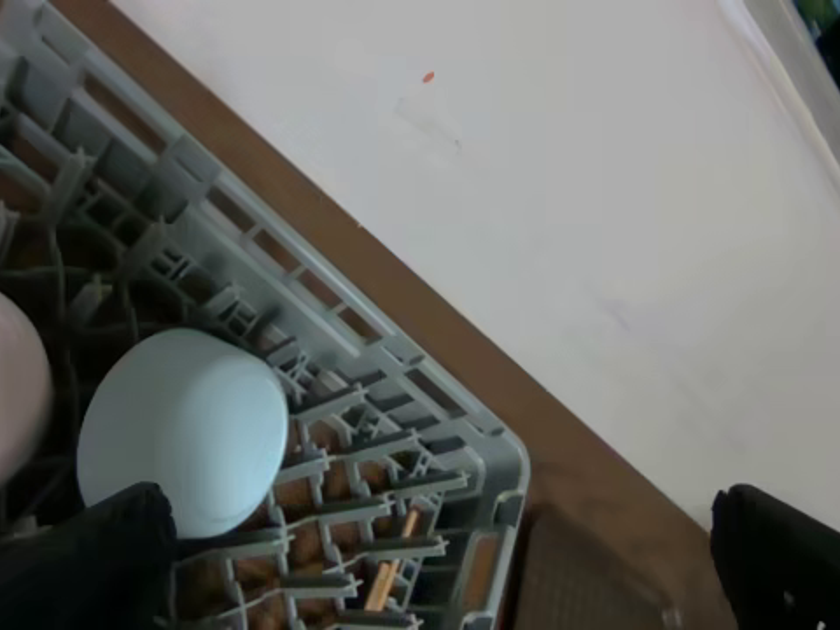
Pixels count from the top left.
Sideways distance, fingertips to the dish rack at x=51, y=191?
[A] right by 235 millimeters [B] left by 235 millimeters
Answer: B
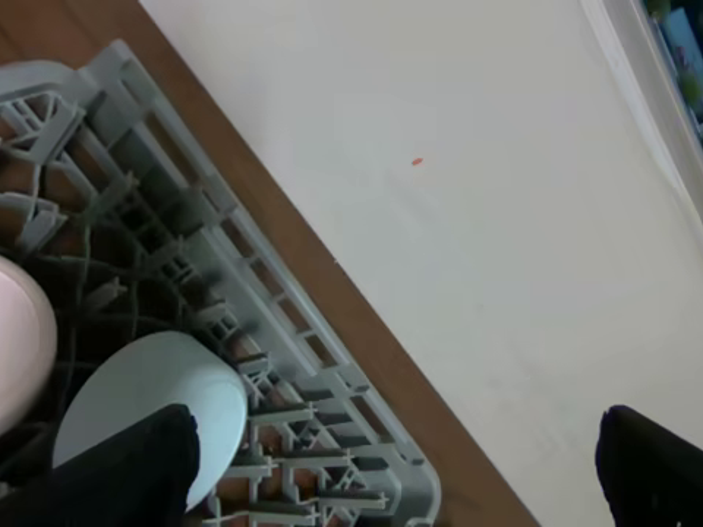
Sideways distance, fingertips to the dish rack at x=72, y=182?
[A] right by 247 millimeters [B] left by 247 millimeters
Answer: B
